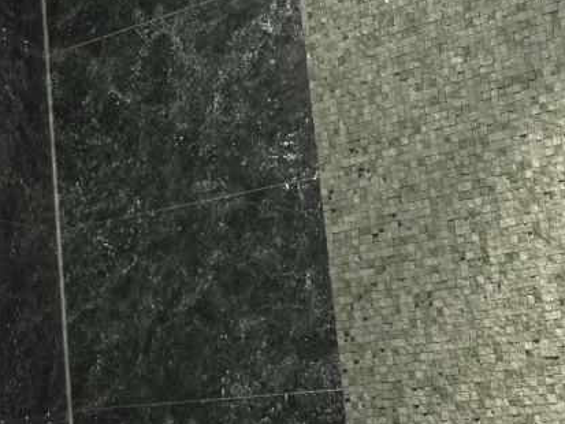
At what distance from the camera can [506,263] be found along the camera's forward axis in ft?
9.06

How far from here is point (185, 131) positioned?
344 centimetres

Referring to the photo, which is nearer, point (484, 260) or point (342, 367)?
point (484, 260)

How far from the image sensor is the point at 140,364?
139 inches

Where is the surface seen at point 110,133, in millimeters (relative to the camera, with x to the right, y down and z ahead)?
(-518, -239, 3640)

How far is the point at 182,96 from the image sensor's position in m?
3.45

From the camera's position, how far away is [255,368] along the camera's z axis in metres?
3.24

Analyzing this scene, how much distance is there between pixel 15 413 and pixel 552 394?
150 centimetres

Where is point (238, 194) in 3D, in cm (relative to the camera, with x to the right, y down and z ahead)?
(-12, -5, 330)

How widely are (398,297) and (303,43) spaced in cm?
74

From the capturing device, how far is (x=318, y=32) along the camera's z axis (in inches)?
124

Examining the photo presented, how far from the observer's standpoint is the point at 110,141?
364cm

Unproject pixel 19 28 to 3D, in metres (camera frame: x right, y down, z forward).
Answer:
(-0.79, -0.56, 3.66)

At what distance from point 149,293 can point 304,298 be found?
571 millimetres

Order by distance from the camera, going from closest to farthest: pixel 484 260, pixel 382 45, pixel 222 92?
pixel 484 260, pixel 382 45, pixel 222 92

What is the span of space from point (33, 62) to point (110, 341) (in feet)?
2.93

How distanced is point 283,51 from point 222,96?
0.81 ft

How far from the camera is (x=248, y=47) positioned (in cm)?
330

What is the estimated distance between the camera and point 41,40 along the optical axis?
12.5 feet

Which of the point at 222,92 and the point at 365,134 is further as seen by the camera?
the point at 222,92

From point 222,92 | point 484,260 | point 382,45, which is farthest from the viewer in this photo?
point 222,92

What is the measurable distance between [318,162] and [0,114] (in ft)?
3.19

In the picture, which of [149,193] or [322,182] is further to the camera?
[149,193]
